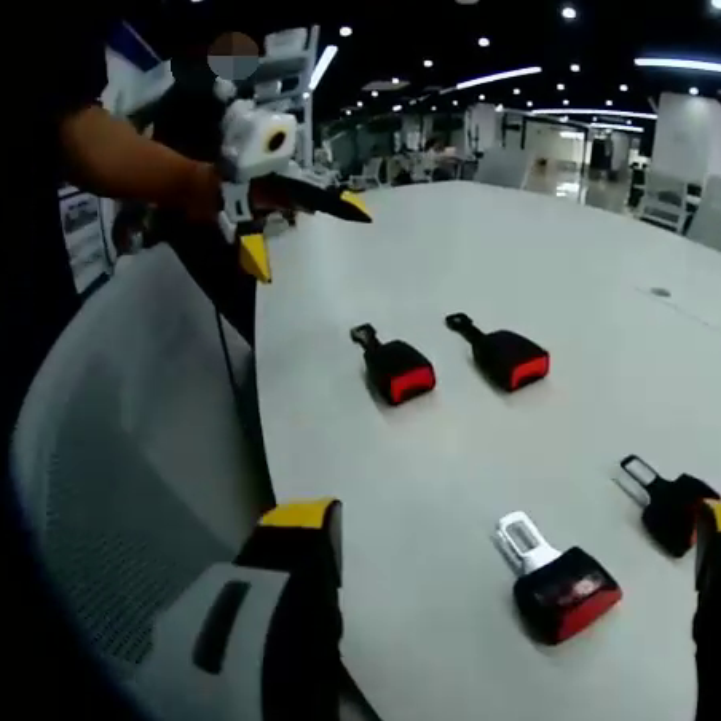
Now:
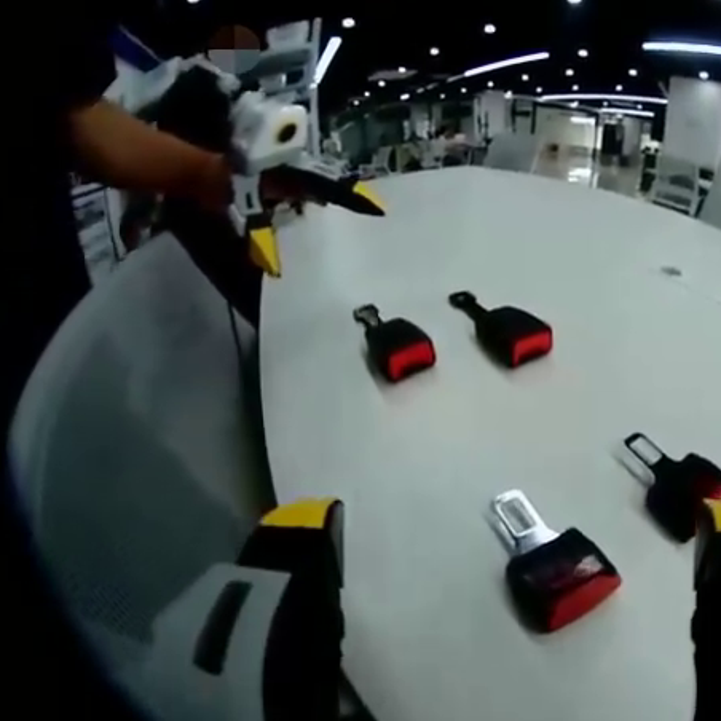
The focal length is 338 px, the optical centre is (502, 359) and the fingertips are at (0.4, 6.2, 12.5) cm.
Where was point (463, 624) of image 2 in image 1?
[470, 640]
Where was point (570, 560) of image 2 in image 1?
[573, 577]
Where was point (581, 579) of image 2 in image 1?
[585, 595]
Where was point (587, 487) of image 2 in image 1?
[585, 508]
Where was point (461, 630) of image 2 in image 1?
[471, 646]
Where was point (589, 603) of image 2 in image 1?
[593, 617]
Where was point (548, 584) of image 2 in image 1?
[554, 601]
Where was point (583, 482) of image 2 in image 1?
[581, 503]
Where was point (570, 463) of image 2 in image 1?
[569, 485]
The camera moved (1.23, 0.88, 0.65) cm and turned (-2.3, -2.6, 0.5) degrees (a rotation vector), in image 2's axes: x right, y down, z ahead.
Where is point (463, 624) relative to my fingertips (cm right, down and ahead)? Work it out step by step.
Match in image 1: (470, 640)
Lens distortion: too large to triangulate
Depth by eye ≈ 13.9 cm
Right of the camera ≈ -2.1 cm
Down from the camera ≈ 14.3 cm
From the fingertips = (right, down, depth) − fingertips = (-2.1, 14.3, 13.9) − (0.4, 6.2, 12.5) = (-2.5, 8.1, 1.4) cm
Between the fingers? no
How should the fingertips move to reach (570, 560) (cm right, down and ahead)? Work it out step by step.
Match in image 1: (573, 577)
Lens distortion: too large to triangulate
Depth by eye ≈ 14.5 cm
Right of the camera ≈ 3.4 cm
Down from the camera ≈ 10.1 cm
From the fingertips = (right, down, depth) − fingertips = (3.4, 10.1, 14.5) − (0.4, 6.2, 12.5) = (3.0, 3.9, 2.0) cm
Between the fingers? no
